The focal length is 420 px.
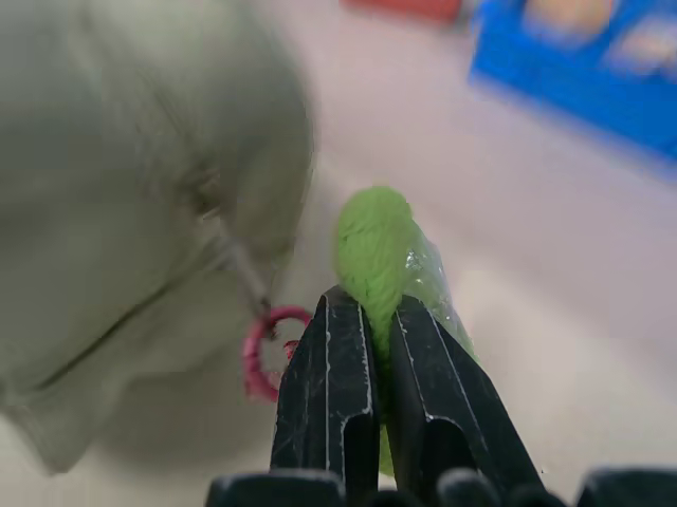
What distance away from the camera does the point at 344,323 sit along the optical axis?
0.241 ft

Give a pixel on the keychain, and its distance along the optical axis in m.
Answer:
[376,248], 0.084 m

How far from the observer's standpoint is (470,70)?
39.9cm

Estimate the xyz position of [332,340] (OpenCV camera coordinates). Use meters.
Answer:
(0.000, 0.014, 0.070)

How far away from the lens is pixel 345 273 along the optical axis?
0.085m

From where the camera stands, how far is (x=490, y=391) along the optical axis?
0.065 meters

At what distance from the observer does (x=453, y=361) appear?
2.68 inches

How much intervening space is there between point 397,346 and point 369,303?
0.038 ft

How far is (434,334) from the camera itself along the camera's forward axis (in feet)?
0.239

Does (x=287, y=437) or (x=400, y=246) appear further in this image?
(x=400, y=246)

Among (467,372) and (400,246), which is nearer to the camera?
(467,372)

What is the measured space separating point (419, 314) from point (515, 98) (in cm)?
37.8

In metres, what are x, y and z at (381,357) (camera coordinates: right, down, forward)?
(0.009, 0.019, 0.078)

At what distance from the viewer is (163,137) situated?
101 millimetres

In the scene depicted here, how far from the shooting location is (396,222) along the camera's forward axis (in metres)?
0.089
